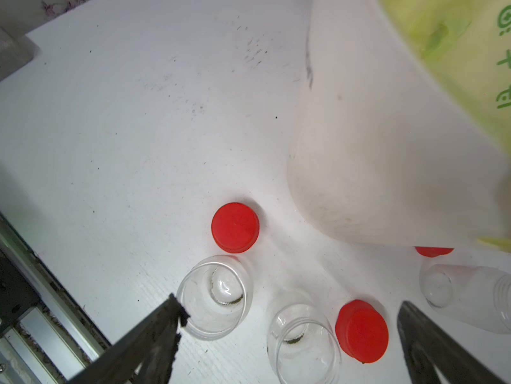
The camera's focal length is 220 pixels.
(1) What's the forward offset of the red lid at (361, 328) from the fingertips along the tool axis in centimeters? Round it. Tell me briefly.
Solution: 13 cm along the approach axis.
(2) Does the red lid at (361, 328) lie left or right of the jaws? Tell me briefly.
Solution: Right, I think.
(3) in gripper frame, up/down to the red lid at (361, 328) in centimeters? Round it. Tell me briefly.
Solution: A correction of 21 cm down.
